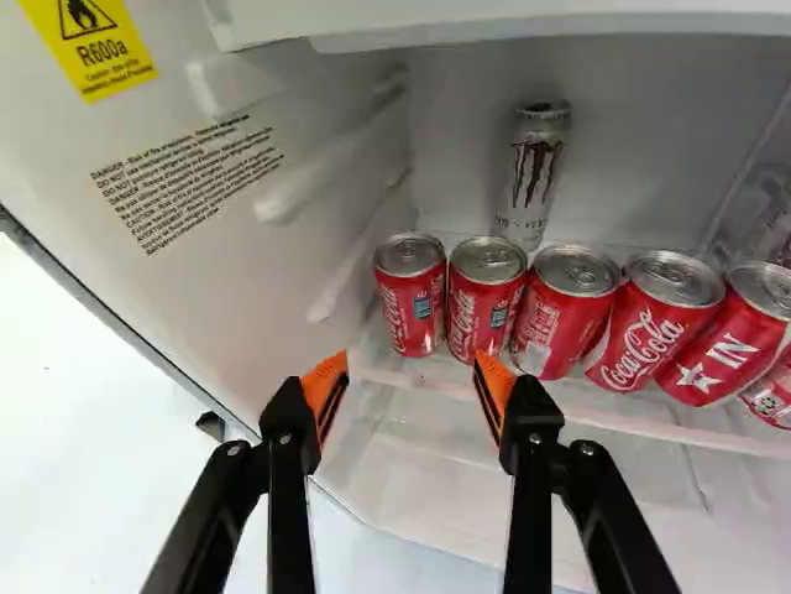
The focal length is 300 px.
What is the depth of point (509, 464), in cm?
12.8
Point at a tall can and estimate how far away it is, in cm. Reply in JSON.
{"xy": [671, 296], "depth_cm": 17.6}
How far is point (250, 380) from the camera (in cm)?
17.2
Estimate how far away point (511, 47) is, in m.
0.288
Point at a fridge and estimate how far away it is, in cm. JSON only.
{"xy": [210, 188], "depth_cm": 12.9}
